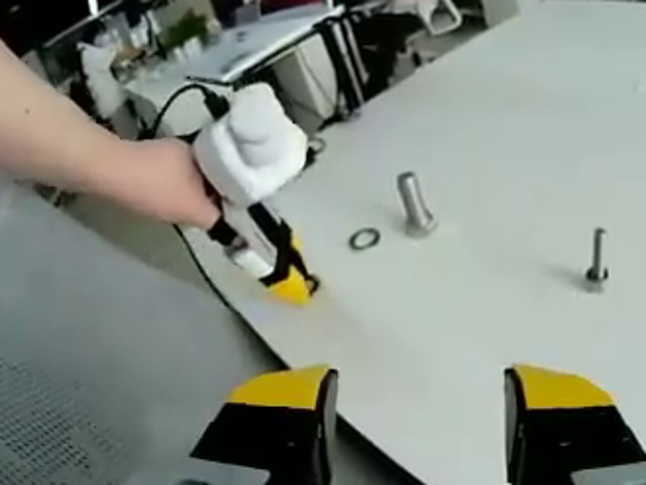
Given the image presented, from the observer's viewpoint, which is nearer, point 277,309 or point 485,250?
point 485,250

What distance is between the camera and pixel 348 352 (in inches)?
13.42

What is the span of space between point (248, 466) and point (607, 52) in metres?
0.816

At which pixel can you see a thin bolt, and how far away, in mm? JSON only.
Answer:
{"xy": [595, 260], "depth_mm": 256}

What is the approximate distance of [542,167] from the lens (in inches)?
16.19

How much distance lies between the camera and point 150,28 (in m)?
3.786

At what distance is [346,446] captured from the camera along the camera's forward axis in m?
0.278

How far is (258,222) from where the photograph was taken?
354 millimetres

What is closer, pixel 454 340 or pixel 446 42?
pixel 454 340

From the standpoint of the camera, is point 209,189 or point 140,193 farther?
point 209,189

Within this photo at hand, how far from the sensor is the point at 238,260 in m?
0.332

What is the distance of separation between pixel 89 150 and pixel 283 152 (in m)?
0.141

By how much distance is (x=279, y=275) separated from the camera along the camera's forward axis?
0.358 meters

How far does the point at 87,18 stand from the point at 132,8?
2.720ft

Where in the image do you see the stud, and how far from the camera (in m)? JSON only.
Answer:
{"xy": [417, 201], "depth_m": 0.393}

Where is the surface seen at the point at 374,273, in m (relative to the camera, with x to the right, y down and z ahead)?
(0.049, 0.030, 0.400)

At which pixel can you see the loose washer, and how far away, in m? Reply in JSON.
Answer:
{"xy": [364, 236], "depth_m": 0.450}

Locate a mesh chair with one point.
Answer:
(38, 383)

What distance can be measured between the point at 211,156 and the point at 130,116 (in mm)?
3278

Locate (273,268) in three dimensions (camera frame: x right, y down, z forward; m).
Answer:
(-0.041, 0.022, 0.349)

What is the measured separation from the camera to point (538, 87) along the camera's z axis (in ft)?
1.821
